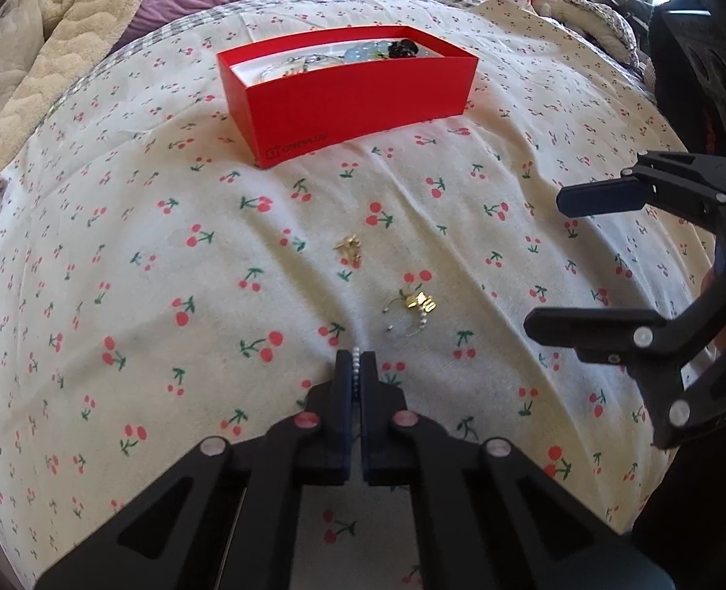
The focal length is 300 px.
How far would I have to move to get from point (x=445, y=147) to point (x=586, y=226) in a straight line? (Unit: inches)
4.3 in or so.

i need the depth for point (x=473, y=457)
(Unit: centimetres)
Point (x=473, y=457) sits about 6.7 cm away.

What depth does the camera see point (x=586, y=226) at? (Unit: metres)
Looks like 0.154 m.

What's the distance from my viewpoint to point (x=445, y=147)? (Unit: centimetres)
Roughly 17.6 cm from the viewpoint.

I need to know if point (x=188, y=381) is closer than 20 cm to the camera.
Yep

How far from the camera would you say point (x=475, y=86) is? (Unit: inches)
8.8 in.

